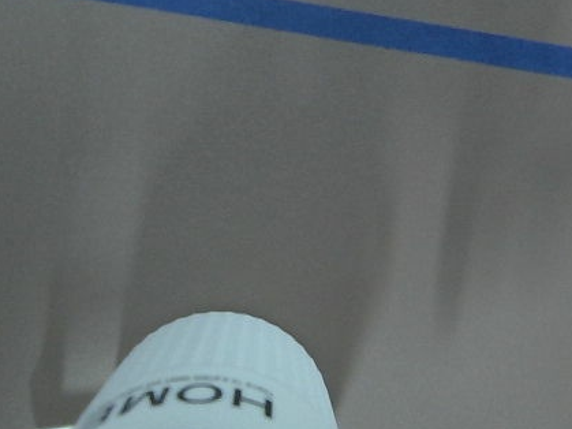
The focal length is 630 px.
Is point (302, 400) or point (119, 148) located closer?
point (302, 400)

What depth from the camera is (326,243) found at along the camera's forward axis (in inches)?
8.48

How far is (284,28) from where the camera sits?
20.5 centimetres

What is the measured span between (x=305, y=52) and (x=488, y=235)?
8.8 centimetres

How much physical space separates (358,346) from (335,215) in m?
0.047

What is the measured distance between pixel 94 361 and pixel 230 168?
3.15 inches

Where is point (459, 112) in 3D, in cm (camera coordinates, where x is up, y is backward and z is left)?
(3.4, -21.0, -5.9)

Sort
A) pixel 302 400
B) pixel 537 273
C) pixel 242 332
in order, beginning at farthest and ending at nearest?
pixel 537 273
pixel 242 332
pixel 302 400

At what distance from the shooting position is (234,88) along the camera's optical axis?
0.208 metres

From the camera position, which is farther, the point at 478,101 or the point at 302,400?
the point at 478,101

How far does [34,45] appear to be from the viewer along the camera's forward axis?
0.675 feet

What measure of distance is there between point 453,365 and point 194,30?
14.5 centimetres

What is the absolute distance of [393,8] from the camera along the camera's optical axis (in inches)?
8.10

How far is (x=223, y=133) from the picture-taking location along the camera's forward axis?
210 millimetres

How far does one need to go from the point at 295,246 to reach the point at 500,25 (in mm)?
101

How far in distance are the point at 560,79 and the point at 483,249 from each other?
6.3 centimetres

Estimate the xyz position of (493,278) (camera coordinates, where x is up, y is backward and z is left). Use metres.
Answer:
(-0.022, -0.218, -0.073)

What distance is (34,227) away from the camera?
21.3 cm

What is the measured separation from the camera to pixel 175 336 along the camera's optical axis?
19.5 centimetres

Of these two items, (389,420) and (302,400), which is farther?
(389,420)

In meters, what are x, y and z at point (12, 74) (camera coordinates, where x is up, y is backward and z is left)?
(0.045, -0.207, 0.087)

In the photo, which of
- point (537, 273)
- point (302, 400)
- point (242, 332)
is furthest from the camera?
point (537, 273)

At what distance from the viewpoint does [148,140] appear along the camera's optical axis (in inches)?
8.26
